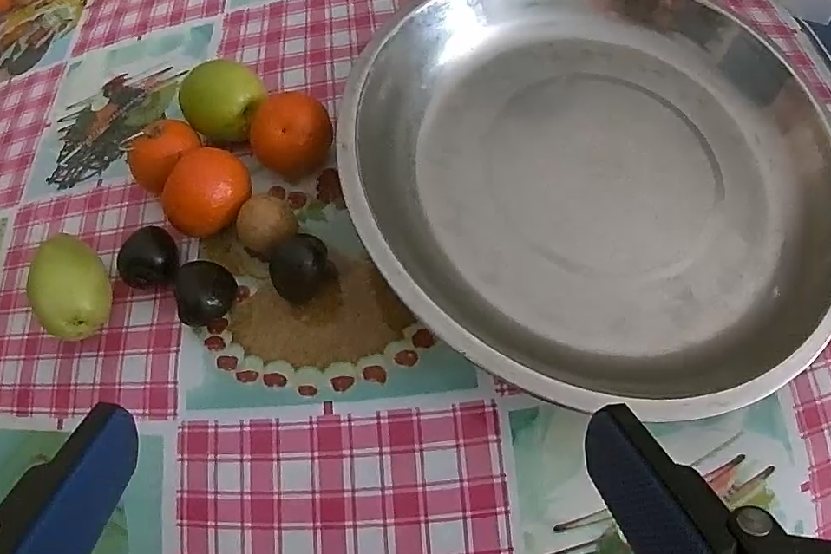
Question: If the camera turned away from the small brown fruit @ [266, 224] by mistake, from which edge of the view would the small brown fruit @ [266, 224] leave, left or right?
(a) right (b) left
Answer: b

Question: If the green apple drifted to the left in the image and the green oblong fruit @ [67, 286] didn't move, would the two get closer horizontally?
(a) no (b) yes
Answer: b

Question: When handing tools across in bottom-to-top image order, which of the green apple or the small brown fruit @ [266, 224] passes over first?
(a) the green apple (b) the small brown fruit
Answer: b

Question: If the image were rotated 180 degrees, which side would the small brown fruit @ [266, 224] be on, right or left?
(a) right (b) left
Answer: a

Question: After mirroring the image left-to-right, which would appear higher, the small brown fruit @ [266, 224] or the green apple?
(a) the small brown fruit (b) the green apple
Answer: b

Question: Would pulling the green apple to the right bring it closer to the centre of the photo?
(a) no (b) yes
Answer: b

